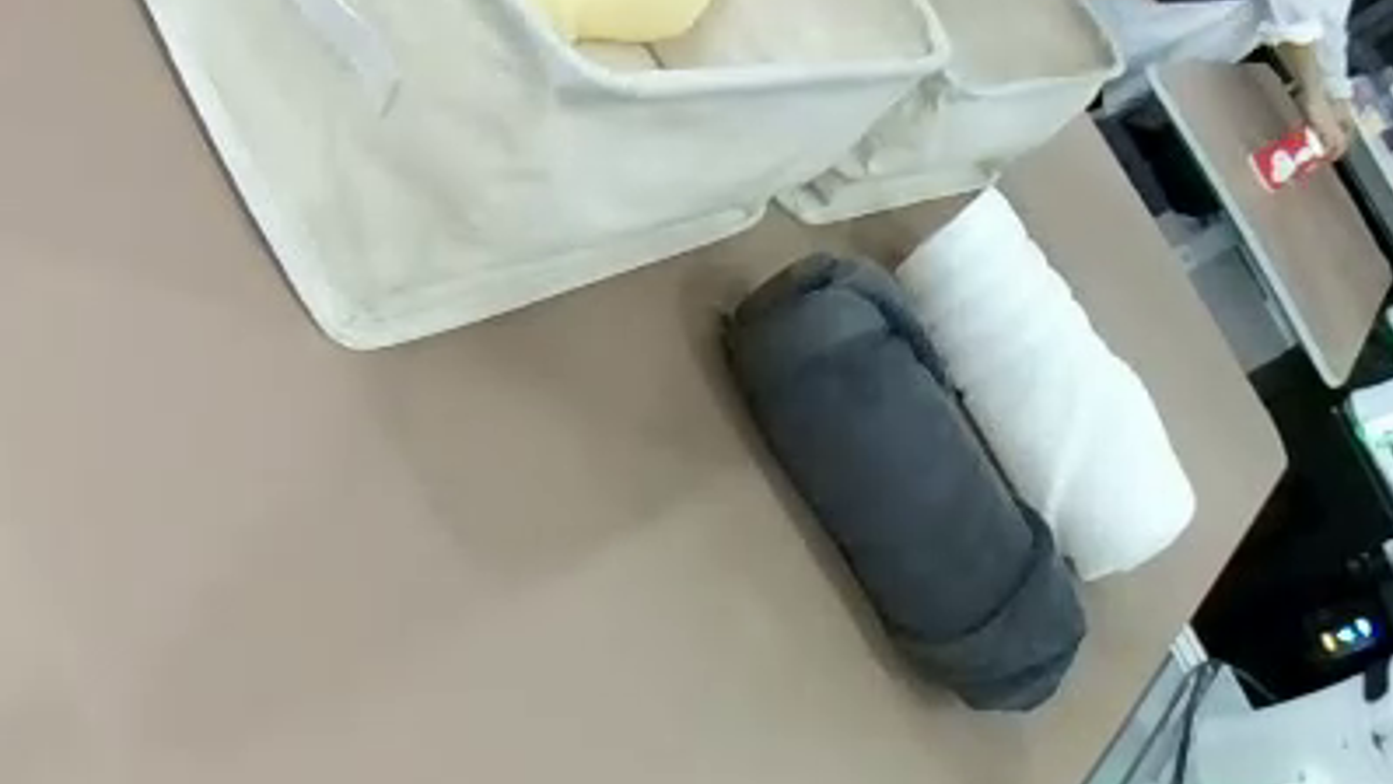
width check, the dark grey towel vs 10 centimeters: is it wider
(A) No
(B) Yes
(A) No

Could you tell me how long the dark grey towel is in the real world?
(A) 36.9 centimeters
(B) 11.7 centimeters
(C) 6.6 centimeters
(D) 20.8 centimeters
(D) 20.8 centimeters

